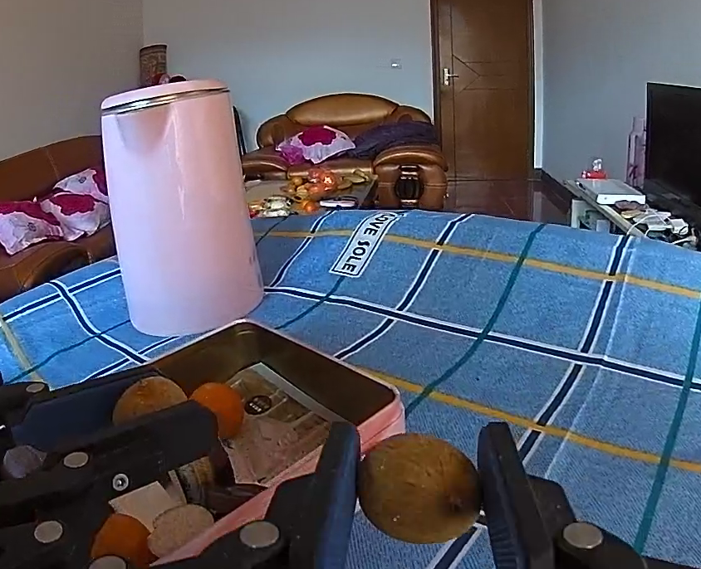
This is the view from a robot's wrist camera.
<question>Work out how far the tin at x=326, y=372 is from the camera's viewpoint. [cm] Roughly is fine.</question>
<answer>The depth is 29 centimetres.</answer>
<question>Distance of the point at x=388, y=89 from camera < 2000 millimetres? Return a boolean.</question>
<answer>false</answer>
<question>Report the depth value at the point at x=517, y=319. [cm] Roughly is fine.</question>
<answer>Depth: 37 centimetres.</answer>
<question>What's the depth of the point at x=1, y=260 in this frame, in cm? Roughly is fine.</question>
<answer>About 180 centimetres.</answer>
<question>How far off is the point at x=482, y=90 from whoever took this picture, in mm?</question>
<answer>I'd estimate 4035 millimetres.</answer>
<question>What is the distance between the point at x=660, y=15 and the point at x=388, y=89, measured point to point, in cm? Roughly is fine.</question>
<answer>253 centimetres</answer>
